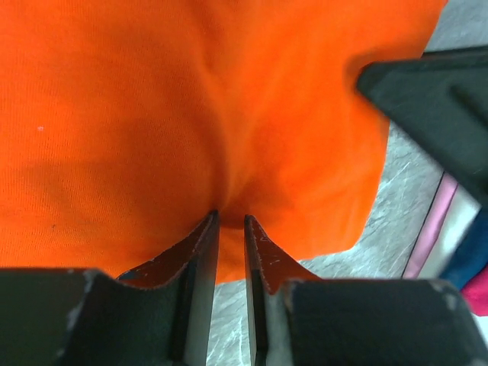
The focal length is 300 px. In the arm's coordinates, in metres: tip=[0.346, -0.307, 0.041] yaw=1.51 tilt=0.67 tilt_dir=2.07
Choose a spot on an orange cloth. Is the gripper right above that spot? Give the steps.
Orange cloth: at (153, 113)
Where the gripper would land: (222, 211)
Error right in the picture ≈ -0.027 m
Error up in the picture ≈ 0.055 m
Picture right, in the arm's axes = (cos(yaw), sin(yaw)) = (cos(1.51), sin(1.51)) = (0.061, 0.998)
Picture up, in the arm's axes = (-sin(yaw), cos(yaw)) = (-0.998, 0.061)
Move = error right * picture right + error up * picture up = -0.027 * (0.061, 0.998) + 0.055 * (-0.998, 0.061) = (-0.057, -0.024) m
Goal = tip + move = (0.346, -0.307) + (-0.057, -0.024) = (0.289, -0.331) m
Distance to move = sqrt((-0.057)^2 + (-0.024)^2) = 0.062 m
Lined up (within 0.02 m)? 0.062 >= 0.02, so no
